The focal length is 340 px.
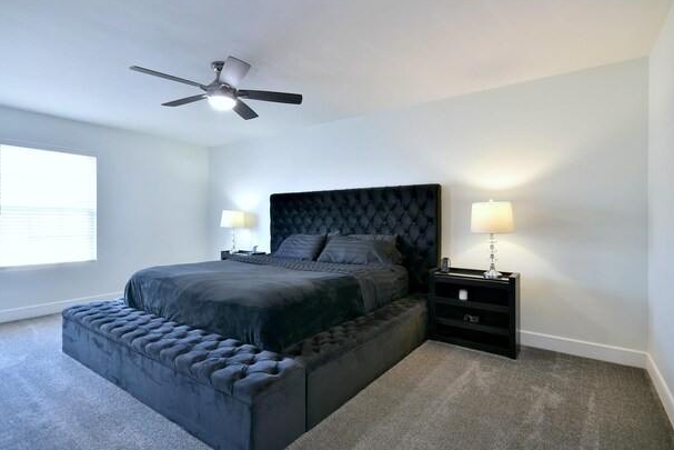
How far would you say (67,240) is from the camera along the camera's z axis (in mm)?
4523

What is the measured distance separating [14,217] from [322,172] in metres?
3.80

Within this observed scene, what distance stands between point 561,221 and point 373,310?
1895mm

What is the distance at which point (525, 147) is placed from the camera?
3.26 m

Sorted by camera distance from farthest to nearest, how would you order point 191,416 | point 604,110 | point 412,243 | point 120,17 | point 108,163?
point 108,163
point 412,243
point 604,110
point 120,17
point 191,416

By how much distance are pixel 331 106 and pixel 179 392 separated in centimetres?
321

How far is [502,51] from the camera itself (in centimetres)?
267

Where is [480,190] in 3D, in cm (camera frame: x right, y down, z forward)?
(149, -36, 351)

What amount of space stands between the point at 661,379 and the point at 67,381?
4196mm

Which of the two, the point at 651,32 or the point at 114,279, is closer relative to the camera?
the point at 651,32

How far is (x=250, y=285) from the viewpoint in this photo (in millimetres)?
2452

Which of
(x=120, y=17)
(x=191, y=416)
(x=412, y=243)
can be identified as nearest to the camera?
(x=191, y=416)

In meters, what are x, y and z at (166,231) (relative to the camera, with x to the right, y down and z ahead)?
(-2.84, 0.11, 5.64)

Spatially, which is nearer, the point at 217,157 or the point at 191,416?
the point at 191,416

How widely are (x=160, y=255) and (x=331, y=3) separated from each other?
486 centimetres

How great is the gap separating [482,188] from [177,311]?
10.0 ft

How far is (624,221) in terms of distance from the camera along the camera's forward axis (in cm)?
281

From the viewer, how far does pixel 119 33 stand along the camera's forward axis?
7.95 feet

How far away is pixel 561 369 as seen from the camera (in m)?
2.72

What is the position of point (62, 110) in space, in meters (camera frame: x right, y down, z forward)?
(-3.33, -1.39, 4.12)

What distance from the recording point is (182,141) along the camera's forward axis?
580cm

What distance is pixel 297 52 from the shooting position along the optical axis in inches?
106

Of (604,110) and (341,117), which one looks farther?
(341,117)
